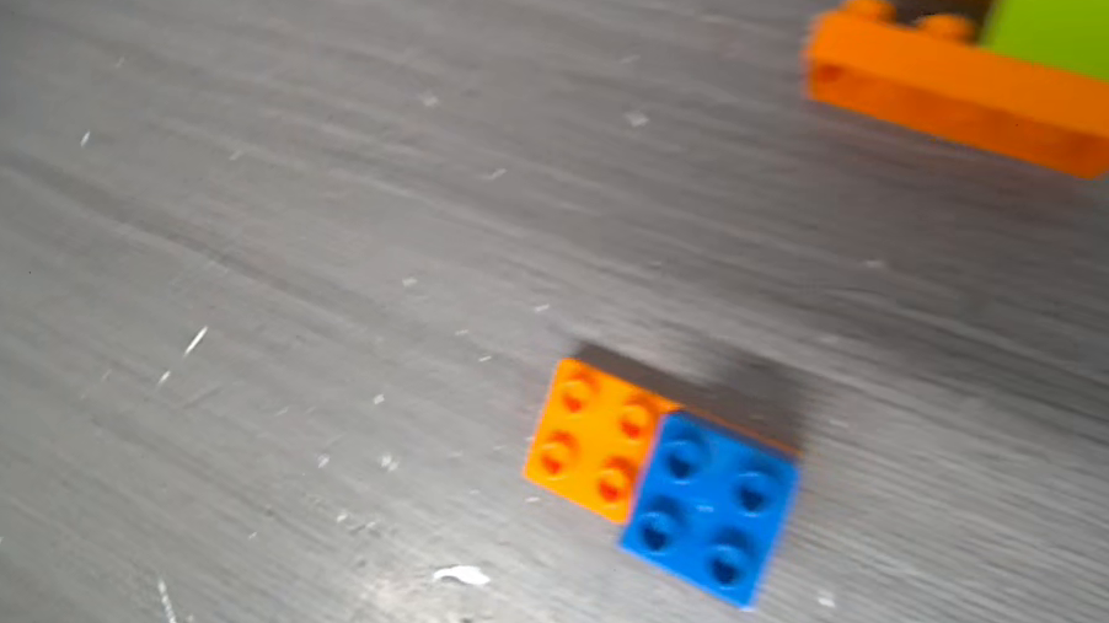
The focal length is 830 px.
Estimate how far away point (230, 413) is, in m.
0.27
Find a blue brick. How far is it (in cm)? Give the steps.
Position in the image: (713, 497)
Endpoints: (682, 578), (738, 435)
Span in pixels = √((738 − 682)² + (578 − 435)²) = 154 px
Physical span ≈ 3.2 cm
Distance from the camera = focal length × physical span ÷ span in pixels = 830 × 3.2 ÷ 154 = 17.2 cm
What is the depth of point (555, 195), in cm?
22.6
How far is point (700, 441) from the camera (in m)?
0.18
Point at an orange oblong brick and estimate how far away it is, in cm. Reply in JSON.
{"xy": [919, 76], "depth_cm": 16.6}
